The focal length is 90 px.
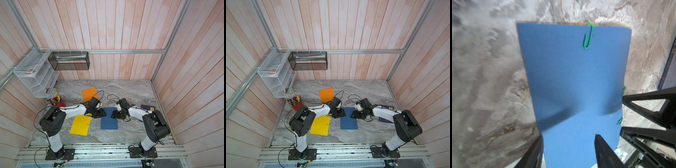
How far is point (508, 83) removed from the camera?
2.75 inches

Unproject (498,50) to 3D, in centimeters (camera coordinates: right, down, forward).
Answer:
(-4.1, -2.0, 6.3)

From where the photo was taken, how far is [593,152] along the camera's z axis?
0.15 meters

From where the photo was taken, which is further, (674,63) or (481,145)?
(674,63)

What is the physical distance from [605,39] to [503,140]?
13.3cm

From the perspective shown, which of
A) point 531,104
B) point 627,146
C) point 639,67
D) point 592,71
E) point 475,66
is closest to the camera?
point 475,66

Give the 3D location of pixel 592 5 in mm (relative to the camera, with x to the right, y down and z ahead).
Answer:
(28, -70, 89)

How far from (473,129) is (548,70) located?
6.3 cm

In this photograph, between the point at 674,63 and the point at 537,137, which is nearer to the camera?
the point at 537,137

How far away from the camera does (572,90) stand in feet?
0.33

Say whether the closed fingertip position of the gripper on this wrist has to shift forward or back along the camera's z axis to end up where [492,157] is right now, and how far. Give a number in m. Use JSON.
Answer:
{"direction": "back", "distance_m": 0.018}

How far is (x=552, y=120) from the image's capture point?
95 mm

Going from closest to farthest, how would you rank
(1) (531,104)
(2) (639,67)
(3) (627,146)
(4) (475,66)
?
1. (4) (475,66)
2. (1) (531,104)
3. (2) (639,67)
4. (3) (627,146)

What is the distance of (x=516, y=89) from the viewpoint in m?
0.07

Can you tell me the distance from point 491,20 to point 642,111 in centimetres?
21.3

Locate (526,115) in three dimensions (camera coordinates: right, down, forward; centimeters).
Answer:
(-3.2, 2.5, 8.1)

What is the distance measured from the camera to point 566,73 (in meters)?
0.09

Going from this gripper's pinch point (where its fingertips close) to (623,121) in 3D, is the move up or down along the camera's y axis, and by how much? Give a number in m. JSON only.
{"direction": "down", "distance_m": 0.020}

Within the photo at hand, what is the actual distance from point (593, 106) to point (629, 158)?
31.1cm

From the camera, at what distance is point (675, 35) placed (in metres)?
0.23

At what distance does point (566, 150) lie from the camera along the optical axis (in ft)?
0.38

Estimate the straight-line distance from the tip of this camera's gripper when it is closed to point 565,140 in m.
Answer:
0.02

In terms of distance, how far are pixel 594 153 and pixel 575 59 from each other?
149 mm

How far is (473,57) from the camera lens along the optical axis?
0.06 m

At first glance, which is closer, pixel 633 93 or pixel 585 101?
pixel 585 101

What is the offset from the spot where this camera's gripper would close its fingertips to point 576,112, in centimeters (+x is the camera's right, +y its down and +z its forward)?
(0.9, -2.1, 1.5)
